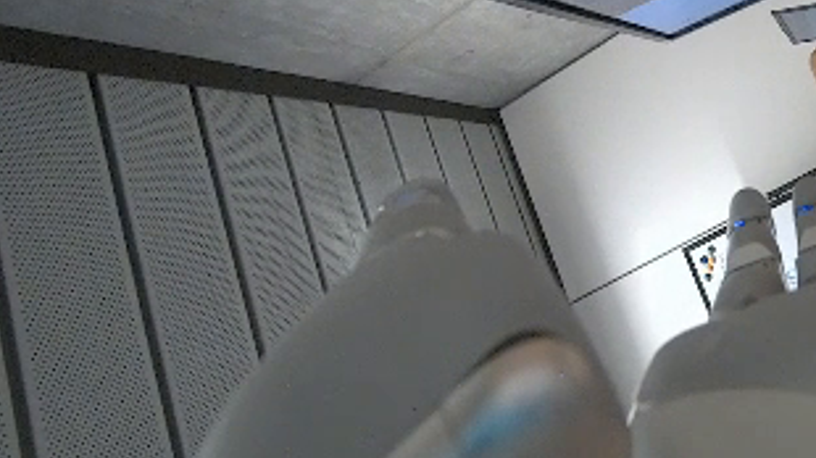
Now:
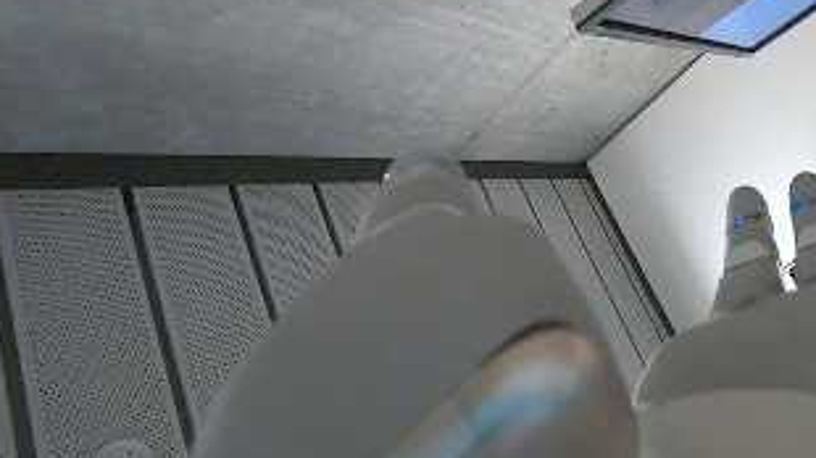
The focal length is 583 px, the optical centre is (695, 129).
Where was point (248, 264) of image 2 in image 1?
[102, 162]
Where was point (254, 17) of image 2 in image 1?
out of view
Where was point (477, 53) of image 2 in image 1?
out of view
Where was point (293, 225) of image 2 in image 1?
[161, 127]
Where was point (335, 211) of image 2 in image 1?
[212, 119]
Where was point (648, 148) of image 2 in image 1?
[564, 107]
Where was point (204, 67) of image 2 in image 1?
out of view
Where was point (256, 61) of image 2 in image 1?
out of view
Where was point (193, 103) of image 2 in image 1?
out of view
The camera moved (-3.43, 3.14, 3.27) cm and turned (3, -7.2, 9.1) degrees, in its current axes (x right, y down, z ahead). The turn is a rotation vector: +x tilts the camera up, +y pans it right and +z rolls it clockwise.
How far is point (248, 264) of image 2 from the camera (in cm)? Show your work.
In image 1: (102, 162)
Lens distortion: small, but non-square pixels can throw off triangulation
Depth ≈ 136.0 cm
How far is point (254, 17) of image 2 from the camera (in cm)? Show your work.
In image 1: out of view, so can't triangulate
Depth ≈ 118.6 cm
